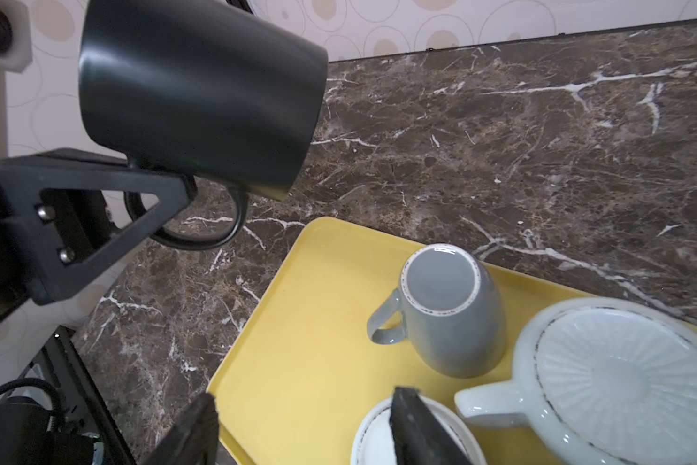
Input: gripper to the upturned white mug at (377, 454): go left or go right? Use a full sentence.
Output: To grasp the upturned white mug at (377, 454), the jaws have to slide right.
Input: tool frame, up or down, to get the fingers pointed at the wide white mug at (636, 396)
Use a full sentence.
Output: In gripper coordinates, pointing straight at the wide white mug at (636, 396) requires the gripper to move down.
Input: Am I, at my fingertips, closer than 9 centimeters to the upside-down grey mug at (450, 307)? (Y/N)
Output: N
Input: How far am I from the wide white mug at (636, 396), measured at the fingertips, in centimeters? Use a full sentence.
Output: Right now, the wide white mug at (636, 396) is 18.2 centimeters from the gripper tips.
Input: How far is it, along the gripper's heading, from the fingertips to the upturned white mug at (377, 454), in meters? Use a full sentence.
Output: The forward distance from the fingertips along the tool axis to the upturned white mug at (377, 454) is 0.055 meters.
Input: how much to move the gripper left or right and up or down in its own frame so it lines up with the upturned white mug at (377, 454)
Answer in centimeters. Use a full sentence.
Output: To center the upturned white mug at (377, 454) on the tool axis, the gripper moves 4.7 centimeters right and 12.4 centimeters down.
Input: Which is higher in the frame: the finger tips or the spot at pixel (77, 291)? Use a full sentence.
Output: The spot at pixel (77, 291) is higher in the frame.
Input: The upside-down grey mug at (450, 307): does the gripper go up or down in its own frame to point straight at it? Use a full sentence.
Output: In the tool frame, pointing straight at the upside-down grey mug at (450, 307) requires the gripper to move down.
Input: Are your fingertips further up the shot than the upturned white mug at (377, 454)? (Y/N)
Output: Y.
